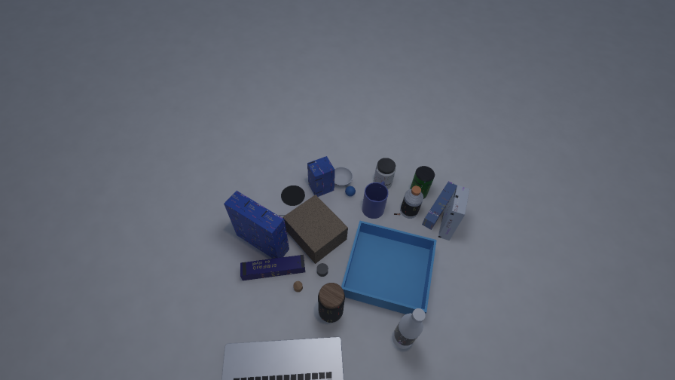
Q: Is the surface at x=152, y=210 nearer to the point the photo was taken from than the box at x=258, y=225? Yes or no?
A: No.
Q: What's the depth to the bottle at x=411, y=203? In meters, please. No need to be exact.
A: Approximately 1.2 meters.
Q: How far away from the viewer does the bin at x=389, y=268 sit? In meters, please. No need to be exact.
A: Approximately 1.2 meters.
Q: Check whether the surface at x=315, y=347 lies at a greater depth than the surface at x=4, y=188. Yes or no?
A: No.
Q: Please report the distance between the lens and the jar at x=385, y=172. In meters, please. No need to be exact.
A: Approximately 1.3 meters.
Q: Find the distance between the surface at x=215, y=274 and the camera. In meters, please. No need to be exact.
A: Approximately 1.2 meters.
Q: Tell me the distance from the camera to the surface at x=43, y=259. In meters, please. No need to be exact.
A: Approximately 1.2 meters.
